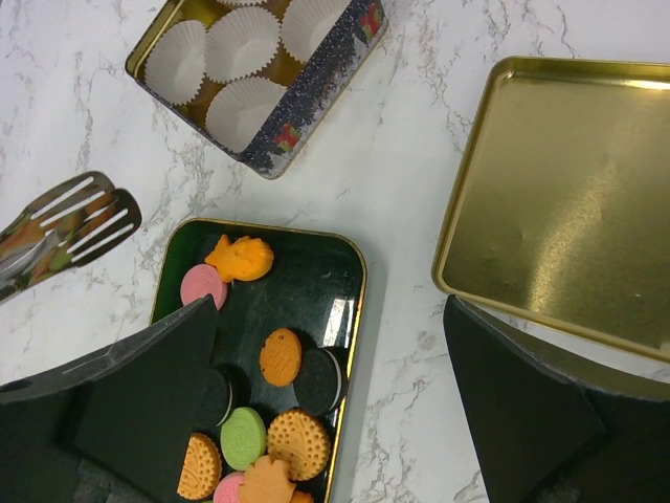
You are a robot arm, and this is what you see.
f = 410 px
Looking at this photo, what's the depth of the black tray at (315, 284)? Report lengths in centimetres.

31.8 centimetres

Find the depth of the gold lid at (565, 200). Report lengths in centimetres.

26.5 centimetres

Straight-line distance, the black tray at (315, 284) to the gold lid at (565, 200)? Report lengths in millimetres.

183 millimetres

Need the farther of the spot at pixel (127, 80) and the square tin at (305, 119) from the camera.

the spot at pixel (127, 80)

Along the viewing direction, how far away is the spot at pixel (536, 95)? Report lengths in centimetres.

28.3 centimetres

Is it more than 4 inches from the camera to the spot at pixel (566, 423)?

no

